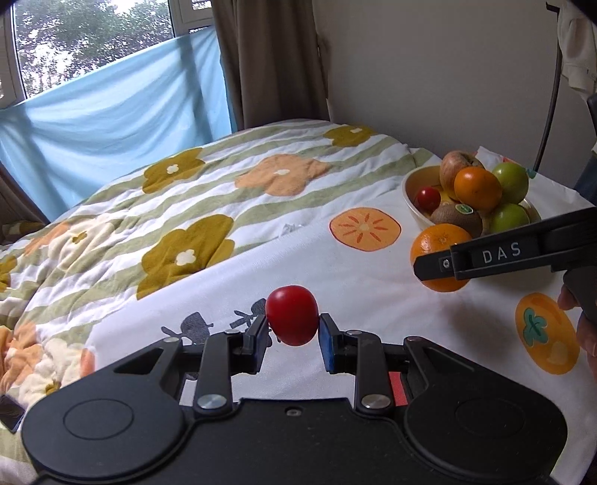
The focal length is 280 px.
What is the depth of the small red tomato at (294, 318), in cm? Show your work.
True span ≈ 3.3 cm
Endpoints: (284, 286), (302, 345)
Span in the image = √((302 - 284)² + (345 - 286)²) = 62 px
Distance = focal length × true span / span in the image = 280 × 3.3 / 62 = 14.9 cm
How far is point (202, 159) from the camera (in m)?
0.995
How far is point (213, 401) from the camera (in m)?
0.061
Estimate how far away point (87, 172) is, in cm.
109.3
